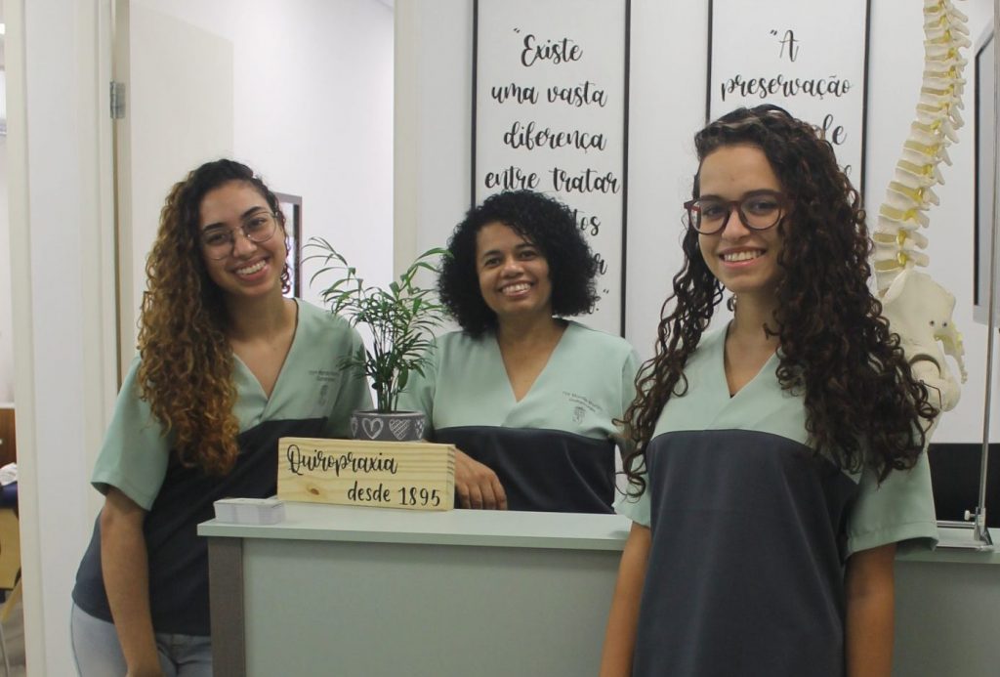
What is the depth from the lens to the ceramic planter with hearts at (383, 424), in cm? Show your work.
Edges: (350, 425), (425, 427)
Physical size across the line of sight ≈ 10.9 cm
Size in the image = √((425 − 350)² + (427 − 425)²) = 75 px
Focal length ≈ 890 px
Distance from the camera = focal length × physical size / size in the image = 890 × 10.9 / 75 = 129.3 cm
